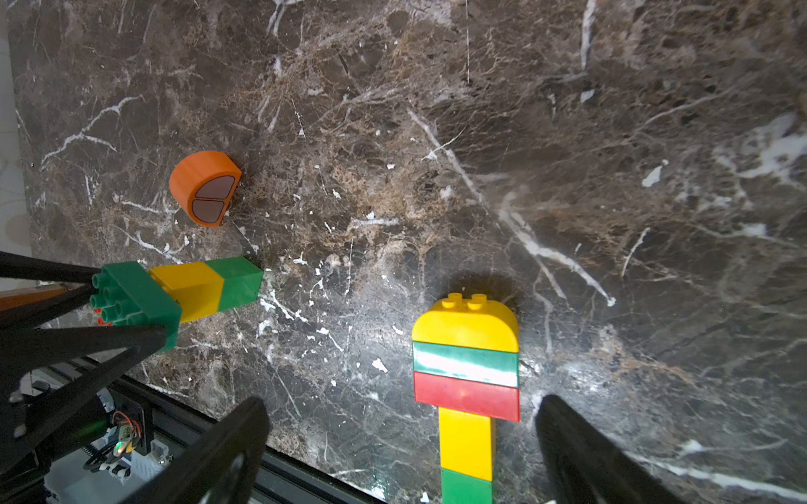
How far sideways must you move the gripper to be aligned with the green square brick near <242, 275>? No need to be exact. 145 mm to the left.
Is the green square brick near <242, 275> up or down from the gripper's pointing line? Down.
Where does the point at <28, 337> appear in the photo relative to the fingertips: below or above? Above.
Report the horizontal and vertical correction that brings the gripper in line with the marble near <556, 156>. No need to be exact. 90 mm to the right, 59 mm up.
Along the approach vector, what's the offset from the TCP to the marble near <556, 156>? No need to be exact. 112 mm.
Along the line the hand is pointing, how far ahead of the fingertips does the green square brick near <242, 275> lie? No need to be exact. 153 mm.
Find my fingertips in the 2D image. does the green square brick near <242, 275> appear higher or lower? Higher.
